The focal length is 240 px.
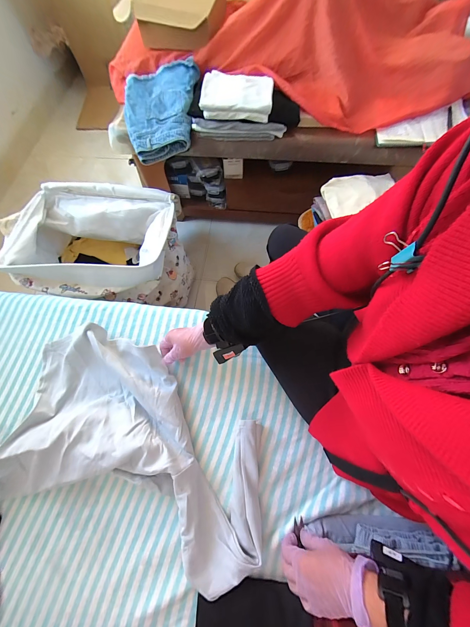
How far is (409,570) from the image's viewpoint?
0.35 m

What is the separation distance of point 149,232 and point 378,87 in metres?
0.91

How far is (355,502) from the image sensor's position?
0.47 metres

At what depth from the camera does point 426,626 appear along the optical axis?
0.27m

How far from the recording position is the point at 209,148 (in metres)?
0.87

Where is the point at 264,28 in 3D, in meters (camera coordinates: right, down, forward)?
(0.102, -0.968, 0.825)

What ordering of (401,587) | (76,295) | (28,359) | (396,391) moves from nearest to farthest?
1. (396,391)
2. (401,587)
3. (28,359)
4. (76,295)

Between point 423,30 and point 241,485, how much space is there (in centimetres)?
151.7

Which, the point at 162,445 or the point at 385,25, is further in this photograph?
the point at 385,25

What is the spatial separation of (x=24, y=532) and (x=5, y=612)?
0.372 ft

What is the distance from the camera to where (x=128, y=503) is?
0.50 meters

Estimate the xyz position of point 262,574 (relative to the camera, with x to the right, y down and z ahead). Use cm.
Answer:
(4.9, 47.2, 44.0)

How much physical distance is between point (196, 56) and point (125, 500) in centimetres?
133.0

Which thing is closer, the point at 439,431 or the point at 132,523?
the point at 439,431

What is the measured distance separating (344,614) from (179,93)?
4.434 feet

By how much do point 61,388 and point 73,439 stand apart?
0.462 ft

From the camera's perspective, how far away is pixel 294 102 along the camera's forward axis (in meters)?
0.81

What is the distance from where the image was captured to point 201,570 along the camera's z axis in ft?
1.41

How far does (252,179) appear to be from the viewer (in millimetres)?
1029

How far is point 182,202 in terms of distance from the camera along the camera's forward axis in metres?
1.22

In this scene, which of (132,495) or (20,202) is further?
(20,202)

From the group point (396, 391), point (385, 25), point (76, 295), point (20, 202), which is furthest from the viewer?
point (20, 202)

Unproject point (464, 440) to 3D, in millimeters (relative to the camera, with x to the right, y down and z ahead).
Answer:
(157, 87, 167)
